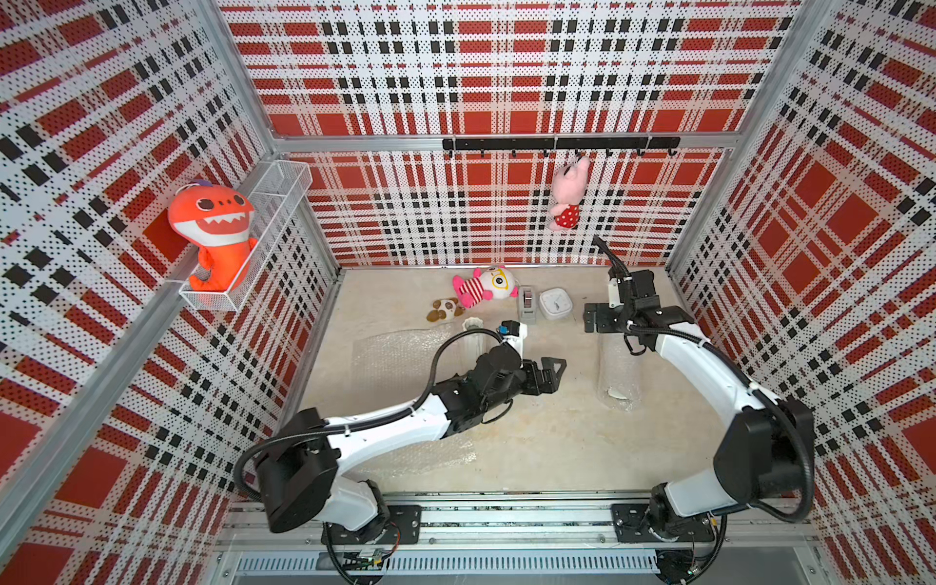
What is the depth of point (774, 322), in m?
0.834
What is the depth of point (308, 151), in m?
0.944
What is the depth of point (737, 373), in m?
0.496
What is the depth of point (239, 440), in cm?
80.8
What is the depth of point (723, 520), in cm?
70.7
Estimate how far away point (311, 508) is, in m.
0.436
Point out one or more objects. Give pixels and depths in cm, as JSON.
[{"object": "pink striped owl plush", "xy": [496, 282], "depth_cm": 109.0}, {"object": "grey tape dispenser", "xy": [529, 295], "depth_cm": 109.0}, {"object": "pink pig plush toy", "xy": [570, 183], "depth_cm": 92.6}]
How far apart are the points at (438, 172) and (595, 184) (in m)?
0.456
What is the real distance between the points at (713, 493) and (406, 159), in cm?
98.1
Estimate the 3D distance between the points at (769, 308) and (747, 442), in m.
0.581
